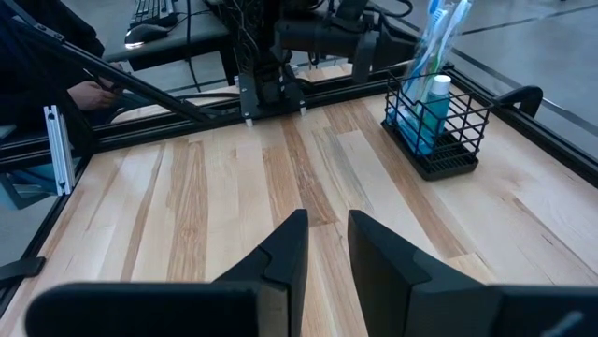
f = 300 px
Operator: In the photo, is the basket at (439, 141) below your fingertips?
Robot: no
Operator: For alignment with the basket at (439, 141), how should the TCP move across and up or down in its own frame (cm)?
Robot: 20.1 cm right and 6.6 cm down
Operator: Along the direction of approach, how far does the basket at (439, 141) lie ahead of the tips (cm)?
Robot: 34.6 cm
